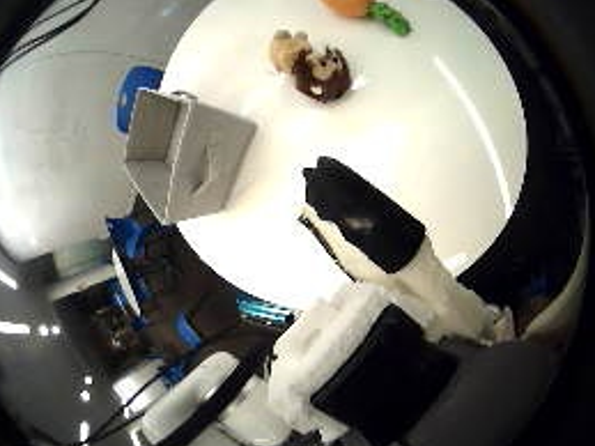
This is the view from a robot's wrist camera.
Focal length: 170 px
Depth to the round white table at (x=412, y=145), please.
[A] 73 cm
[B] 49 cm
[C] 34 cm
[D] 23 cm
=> D
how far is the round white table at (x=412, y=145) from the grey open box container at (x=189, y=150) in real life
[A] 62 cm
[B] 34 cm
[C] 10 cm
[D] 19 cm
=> B
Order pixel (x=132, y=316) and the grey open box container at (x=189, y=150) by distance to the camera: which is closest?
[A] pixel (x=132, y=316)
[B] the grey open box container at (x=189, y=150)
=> B
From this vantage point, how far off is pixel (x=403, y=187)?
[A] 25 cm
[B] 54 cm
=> A
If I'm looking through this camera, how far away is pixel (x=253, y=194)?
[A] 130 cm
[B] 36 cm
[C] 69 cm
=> B
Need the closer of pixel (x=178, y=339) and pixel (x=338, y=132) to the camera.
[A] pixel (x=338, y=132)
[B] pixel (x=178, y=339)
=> A
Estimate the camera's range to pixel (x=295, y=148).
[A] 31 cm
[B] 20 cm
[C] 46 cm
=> A
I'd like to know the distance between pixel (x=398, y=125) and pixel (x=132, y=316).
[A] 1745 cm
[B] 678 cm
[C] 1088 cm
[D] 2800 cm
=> B
